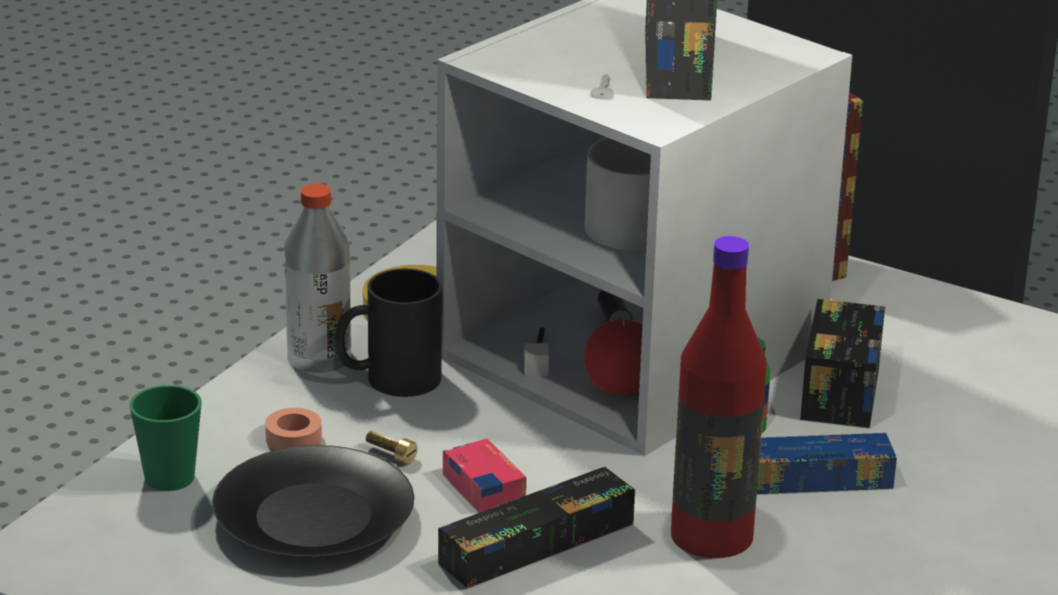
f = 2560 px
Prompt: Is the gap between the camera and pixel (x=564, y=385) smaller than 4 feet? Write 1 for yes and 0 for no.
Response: 0

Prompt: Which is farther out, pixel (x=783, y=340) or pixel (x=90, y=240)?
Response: pixel (x=90, y=240)

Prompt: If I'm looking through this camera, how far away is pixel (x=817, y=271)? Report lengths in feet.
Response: 8.5 feet

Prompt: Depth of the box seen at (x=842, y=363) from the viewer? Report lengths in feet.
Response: 8.2 feet

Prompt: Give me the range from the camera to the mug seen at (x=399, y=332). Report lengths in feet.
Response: 8.2 feet

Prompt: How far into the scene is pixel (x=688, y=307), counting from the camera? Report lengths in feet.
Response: 8.0 feet

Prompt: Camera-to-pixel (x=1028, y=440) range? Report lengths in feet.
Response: 8.2 feet

